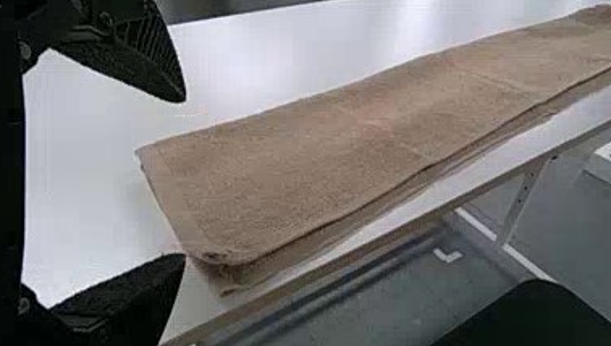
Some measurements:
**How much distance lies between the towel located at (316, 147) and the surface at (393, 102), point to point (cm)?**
11.9 cm

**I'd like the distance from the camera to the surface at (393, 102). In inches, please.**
15.1 in

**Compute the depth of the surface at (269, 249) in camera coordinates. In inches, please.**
9.2 in

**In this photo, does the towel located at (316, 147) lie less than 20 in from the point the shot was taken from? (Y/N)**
Y

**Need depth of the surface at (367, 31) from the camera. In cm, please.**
60.0 cm

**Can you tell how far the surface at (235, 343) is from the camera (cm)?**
98.0 cm

